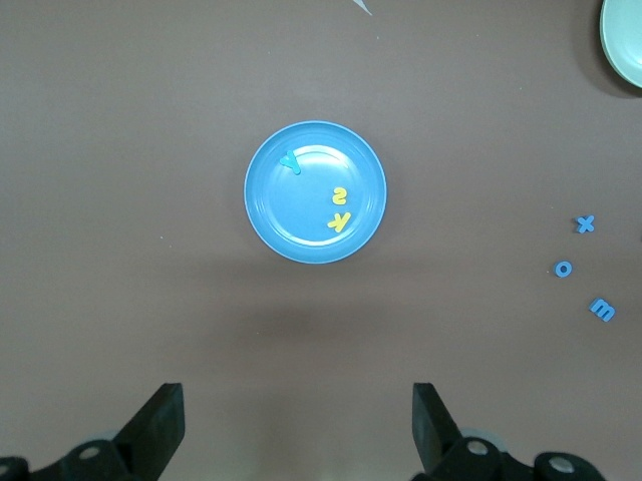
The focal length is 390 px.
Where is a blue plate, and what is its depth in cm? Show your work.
Location: (315, 179)
Edge pixels: (315, 121), (315, 263)
Apparent span = 263 - 121 = 142 px
Actual span ≈ 19.6 cm
Depth = focal length · actual span / apparent span = 390 · 19.6 / 142 = 53.8 cm
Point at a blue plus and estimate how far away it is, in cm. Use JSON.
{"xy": [585, 222], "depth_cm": 57.6}
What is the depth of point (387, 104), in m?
0.543
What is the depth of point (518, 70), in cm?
53.9
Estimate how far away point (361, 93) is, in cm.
53.9
